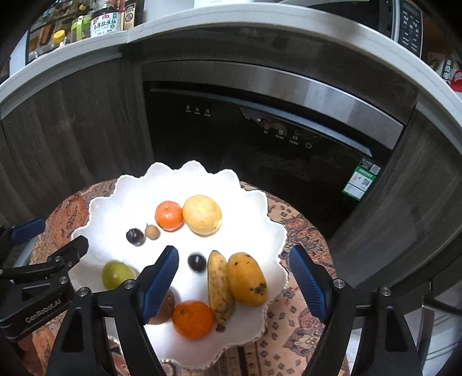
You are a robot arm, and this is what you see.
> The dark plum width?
2.4 cm.
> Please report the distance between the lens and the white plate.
24.1 cm.
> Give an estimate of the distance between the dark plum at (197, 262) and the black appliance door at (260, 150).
25.0 cm.
